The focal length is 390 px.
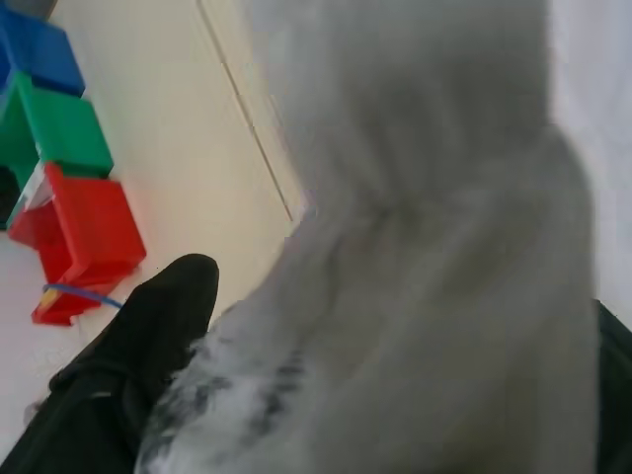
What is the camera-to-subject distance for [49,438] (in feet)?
0.18

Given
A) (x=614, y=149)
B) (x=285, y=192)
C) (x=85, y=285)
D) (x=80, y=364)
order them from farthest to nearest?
(x=85, y=285) > (x=285, y=192) > (x=614, y=149) > (x=80, y=364)

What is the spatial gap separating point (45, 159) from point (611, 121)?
0.46 metres

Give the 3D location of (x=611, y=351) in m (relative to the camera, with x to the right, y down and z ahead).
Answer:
(0.047, 0.018, 0.061)

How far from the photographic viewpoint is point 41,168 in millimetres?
390

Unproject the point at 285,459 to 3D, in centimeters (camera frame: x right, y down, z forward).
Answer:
(-0.5, 3.7, 6.5)

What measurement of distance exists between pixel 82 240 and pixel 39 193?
0.09m

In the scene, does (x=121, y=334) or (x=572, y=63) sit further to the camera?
(x=572, y=63)

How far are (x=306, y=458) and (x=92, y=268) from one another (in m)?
0.37

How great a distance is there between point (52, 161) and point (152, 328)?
41.7 centimetres

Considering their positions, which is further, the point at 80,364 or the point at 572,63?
the point at 572,63

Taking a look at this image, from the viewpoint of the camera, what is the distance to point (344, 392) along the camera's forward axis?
0.241ft

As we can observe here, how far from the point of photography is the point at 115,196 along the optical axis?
43.0 centimetres

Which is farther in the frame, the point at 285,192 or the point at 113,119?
the point at 113,119

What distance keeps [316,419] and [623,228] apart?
0.544ft

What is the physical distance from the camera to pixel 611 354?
60mm

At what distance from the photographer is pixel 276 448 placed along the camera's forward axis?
6.6 centimetres

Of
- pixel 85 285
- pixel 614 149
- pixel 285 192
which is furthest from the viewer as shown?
pixel 85 285

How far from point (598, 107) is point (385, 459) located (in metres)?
0.19

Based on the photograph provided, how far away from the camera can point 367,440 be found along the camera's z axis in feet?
0.22

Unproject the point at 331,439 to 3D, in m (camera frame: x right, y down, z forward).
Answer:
(0.003, 0.035, 0.067)

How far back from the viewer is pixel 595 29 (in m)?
0.17

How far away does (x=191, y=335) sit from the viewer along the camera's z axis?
0.08 m
